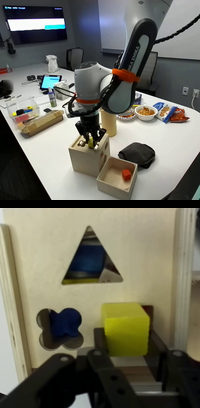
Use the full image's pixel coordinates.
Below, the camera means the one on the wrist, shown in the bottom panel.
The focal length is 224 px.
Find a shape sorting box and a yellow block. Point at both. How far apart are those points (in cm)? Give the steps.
Shape sorting box: at (145, 253), depth ≈ 16.5 cm
Yellow block: at (126, 331), depth ≈ 15.9 cm
Gap across the image ≈ 5.9 cm
Depth gap = 16.5 - 15.9 = 0.6 cm
Distance = √(gap across the image² + depth gap²) = √(5.9² + 0.6²) = 5.9 cm
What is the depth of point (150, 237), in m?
0.161
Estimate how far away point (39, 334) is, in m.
0.193
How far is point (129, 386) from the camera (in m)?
0.093
